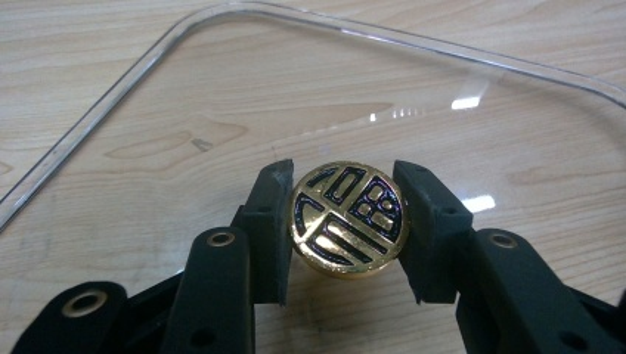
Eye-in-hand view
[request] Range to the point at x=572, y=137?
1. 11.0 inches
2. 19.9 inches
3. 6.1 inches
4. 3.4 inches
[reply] 3. 6.1 inches
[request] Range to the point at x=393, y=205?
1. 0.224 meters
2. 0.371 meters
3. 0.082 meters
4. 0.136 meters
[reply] 3. 0.082 meters
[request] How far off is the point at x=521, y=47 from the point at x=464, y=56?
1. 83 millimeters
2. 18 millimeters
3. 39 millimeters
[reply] 3. 39 millimeters
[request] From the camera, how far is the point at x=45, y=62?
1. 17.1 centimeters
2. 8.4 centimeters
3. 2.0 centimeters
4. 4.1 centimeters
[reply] 1. 17.1 centimeters
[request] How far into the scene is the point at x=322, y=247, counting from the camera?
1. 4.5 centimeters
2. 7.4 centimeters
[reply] 2. 7.4 centimeters
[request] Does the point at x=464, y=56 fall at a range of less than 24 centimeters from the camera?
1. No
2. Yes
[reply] 2. Yes
